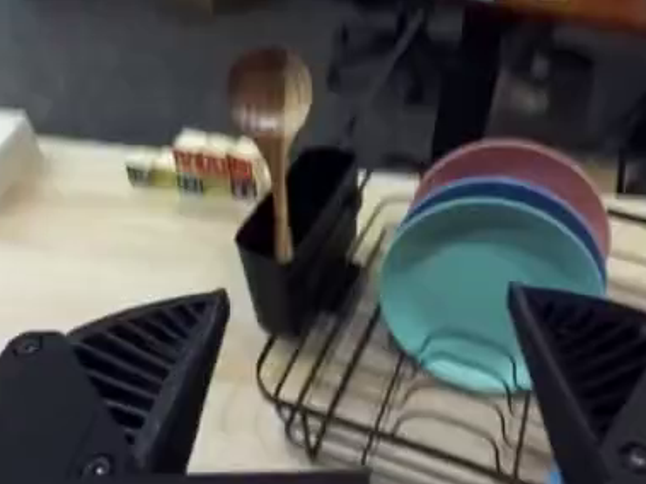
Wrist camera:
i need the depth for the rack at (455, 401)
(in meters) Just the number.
0.519

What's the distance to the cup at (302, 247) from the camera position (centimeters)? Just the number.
47.6

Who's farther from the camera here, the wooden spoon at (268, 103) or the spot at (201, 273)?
spot at (201, 273)

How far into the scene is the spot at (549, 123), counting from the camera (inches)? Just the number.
101.2

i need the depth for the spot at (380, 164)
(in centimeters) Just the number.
230.9

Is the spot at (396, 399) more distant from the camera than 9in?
yep

